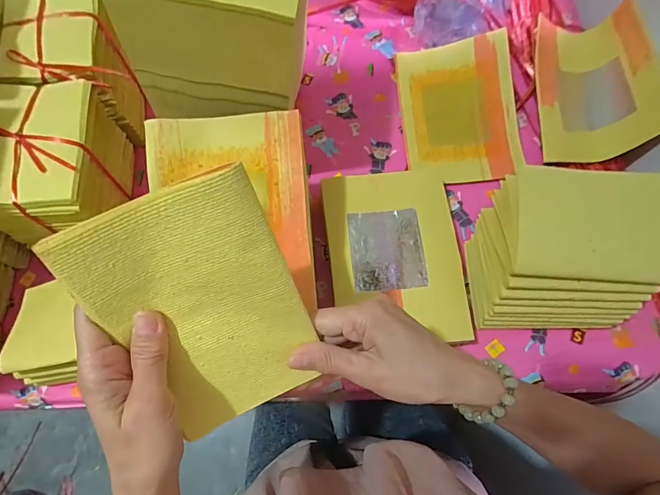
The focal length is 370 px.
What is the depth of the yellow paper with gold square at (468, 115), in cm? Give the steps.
Endpoints: (450, 43), (469, 183)
True size ≈ 20.9 cm
Apparent size = √((469 − 450)² + (183 − 43)²) = 141 px
Depth = focal length × true size ÷ apparent size = 370 × 20.9 ÷ 141 = 54.8 cm
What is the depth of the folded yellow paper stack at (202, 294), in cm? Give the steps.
Endpoints: (134, 200), (230, 420)
True size ≈ 15.3 cm
Apparent size = √((230 − 134)² + (420 − 200)²) = 240 px
Depth = focal length × true size ÷ apparent size = 370 × 15.3 ÷ 240 = 23.6 cm
